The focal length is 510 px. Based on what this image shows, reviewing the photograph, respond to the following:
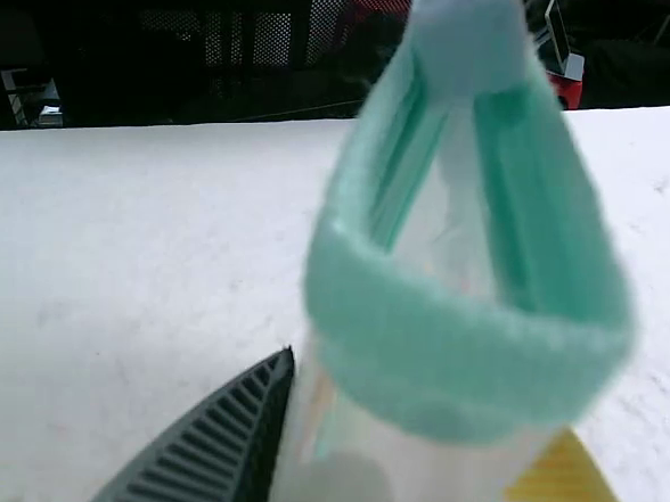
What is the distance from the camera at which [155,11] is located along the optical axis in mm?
594

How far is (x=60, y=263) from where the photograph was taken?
33.7 cm

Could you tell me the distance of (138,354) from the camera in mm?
290

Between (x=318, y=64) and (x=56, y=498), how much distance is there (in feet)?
1.992

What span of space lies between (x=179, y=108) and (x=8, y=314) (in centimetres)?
44.3

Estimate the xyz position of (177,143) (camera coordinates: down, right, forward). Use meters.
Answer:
(-0.093, -0.138, 0.451)

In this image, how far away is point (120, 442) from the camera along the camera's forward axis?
0.825 ft

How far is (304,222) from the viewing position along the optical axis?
38.8cm

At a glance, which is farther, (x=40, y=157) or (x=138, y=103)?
(x=138, y=103)

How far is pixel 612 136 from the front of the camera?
0.545 metres

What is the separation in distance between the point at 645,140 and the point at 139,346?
0.528 m

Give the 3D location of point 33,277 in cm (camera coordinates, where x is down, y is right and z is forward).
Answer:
(1.7, -19.2, 32.7)

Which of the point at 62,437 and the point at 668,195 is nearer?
the point at 62,437

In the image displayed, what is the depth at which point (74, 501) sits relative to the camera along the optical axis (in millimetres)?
230

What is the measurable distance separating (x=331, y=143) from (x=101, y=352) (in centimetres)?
27.0

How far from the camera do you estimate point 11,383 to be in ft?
0.890

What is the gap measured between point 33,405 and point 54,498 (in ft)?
0.176

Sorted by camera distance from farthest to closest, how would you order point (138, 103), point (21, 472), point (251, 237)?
point (138, 103), point (251, 237), point (21, 472)

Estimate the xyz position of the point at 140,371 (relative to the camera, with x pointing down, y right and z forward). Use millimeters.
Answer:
(67, -107, 282)

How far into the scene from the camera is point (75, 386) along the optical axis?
0.895 feet

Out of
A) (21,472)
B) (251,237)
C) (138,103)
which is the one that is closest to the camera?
(21,472)

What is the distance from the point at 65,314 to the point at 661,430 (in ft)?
1.170

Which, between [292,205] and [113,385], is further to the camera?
[292,205]
